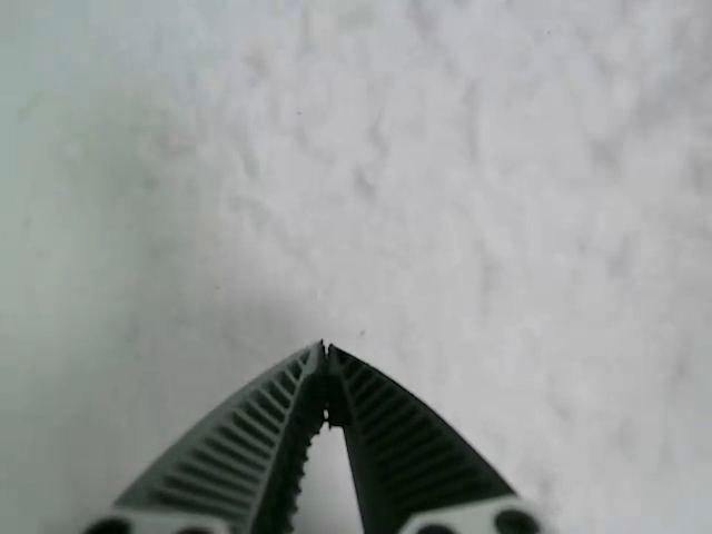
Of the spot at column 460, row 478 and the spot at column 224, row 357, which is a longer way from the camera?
the spot at column 224, row 357
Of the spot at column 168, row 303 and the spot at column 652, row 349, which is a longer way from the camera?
the spot at column 168, row 303
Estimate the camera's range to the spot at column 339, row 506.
0.141m
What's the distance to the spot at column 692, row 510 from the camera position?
0.128m
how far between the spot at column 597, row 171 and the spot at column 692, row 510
0.090m
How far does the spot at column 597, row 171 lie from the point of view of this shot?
0.131m
